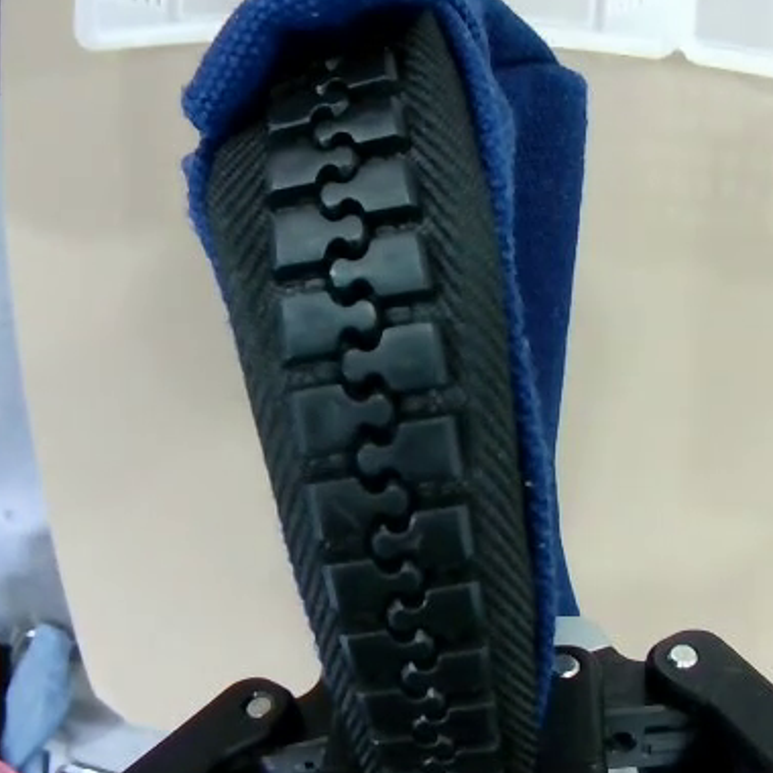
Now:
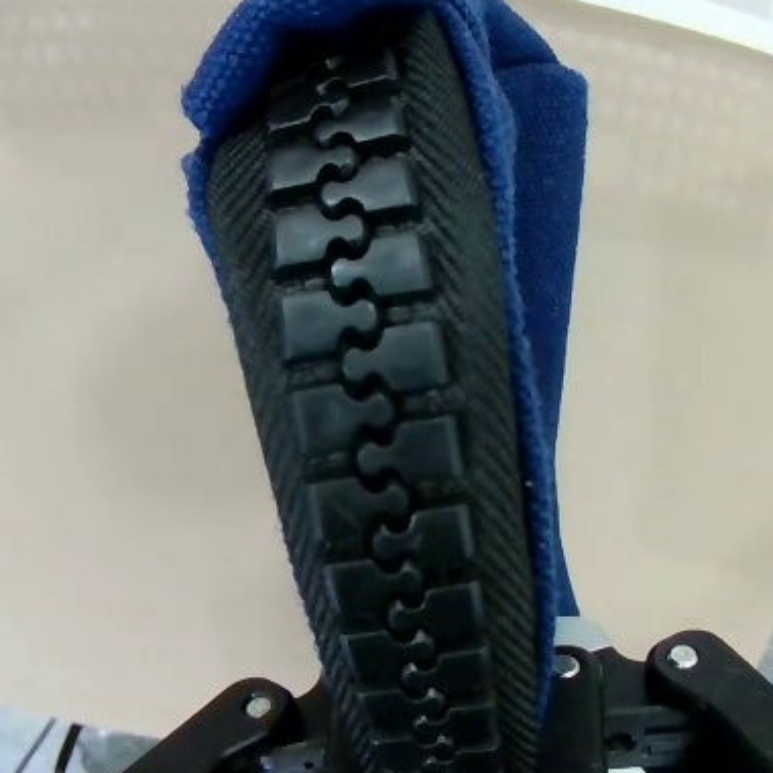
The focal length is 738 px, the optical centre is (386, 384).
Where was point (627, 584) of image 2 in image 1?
out of view
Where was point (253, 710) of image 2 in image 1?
on the gripper
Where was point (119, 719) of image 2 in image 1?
hidden
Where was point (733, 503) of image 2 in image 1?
out of view
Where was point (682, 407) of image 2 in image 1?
out of view
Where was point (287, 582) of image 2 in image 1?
hidden
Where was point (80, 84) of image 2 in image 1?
hidden
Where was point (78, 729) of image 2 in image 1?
hidden
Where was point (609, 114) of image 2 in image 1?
out of view
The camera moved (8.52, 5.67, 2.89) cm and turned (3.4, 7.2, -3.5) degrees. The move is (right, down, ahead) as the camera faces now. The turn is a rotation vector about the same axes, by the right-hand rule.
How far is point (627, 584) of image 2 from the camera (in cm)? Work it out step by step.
Same point in image 1: out of view, so can't triangulate
Depth by eye ~ 39.2 cm
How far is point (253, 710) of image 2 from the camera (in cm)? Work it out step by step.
Same point in image 1: it moves with the camera, so can't triangulate
Depth by eye ~ 9.8 cm
